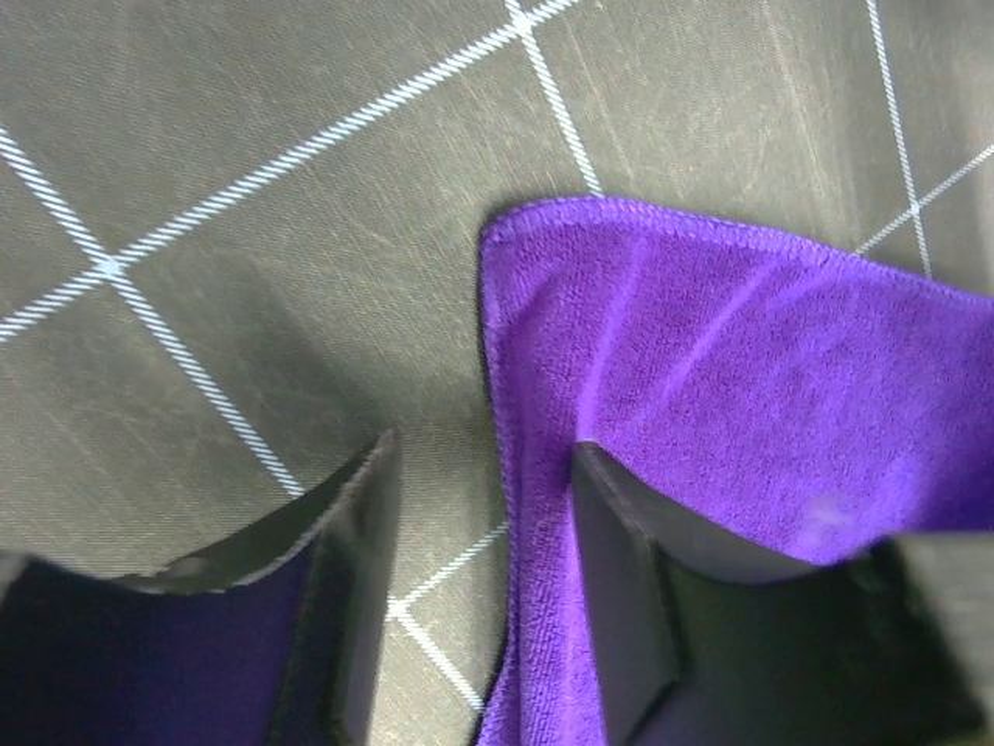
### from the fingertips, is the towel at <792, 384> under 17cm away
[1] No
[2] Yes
2

